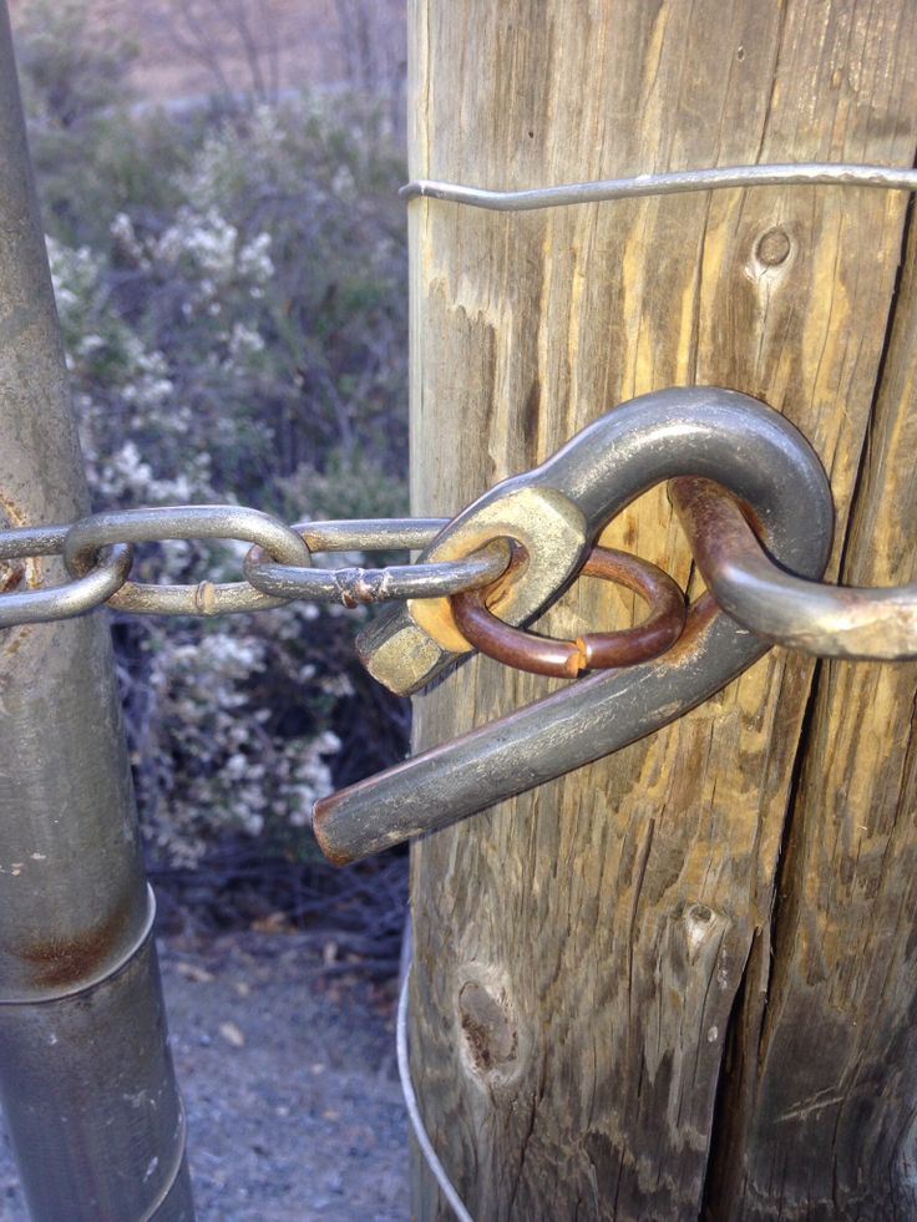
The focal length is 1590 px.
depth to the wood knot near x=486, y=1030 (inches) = 15.8
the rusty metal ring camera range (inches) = 12.1
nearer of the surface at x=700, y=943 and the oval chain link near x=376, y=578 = oval chain link near x=376, y=578
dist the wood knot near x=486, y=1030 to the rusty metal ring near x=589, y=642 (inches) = 5.5
